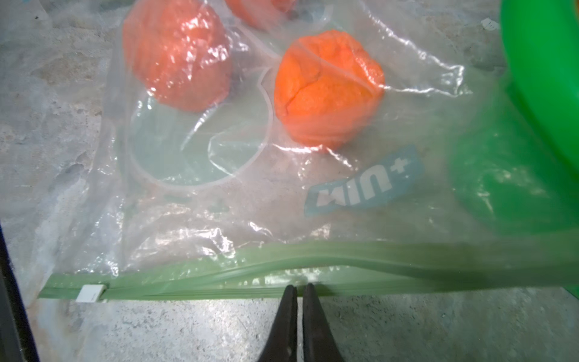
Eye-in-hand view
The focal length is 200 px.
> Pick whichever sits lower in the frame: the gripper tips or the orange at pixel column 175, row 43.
the gripper tips
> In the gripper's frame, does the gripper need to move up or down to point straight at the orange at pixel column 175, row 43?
up
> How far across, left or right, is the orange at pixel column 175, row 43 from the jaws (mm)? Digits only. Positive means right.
-71
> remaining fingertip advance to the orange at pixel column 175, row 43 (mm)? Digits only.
76
